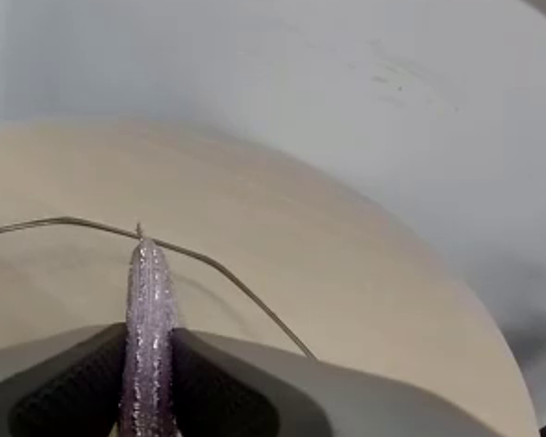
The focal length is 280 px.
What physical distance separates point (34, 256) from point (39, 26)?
1.131 m

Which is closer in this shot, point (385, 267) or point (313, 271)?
point (313, 271)

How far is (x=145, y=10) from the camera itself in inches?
24.95

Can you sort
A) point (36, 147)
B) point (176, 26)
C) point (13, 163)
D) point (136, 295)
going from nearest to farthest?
point (136, 295)
point (13, 163)
point (36, 147)
point (176, 26)

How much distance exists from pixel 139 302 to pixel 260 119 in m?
0.700

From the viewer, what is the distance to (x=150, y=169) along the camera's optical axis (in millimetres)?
436

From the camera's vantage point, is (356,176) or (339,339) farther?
(356,176)

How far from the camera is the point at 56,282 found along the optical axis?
7.87 inches

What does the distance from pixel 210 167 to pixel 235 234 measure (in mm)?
195

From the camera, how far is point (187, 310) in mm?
255

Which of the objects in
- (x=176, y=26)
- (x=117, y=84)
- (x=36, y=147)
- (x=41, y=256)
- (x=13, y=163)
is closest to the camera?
(x=41, y=256)

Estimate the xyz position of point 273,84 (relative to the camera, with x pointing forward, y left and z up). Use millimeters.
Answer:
(691, -16, 336)

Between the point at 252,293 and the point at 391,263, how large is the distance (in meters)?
0.293

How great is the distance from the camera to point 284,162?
71.7 centimetres

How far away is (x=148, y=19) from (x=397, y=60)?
0.672 metres

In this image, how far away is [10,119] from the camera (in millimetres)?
889

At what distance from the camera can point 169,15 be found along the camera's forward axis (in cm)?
63.7

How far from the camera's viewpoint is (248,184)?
21.00 inches

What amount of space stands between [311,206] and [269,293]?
0.272 meters

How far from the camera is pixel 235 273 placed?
0.327 m

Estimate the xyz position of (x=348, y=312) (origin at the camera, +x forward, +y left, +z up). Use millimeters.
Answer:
(357, -94, -111)

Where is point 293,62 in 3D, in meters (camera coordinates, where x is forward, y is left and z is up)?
(0.660, -0.071, 0.377)
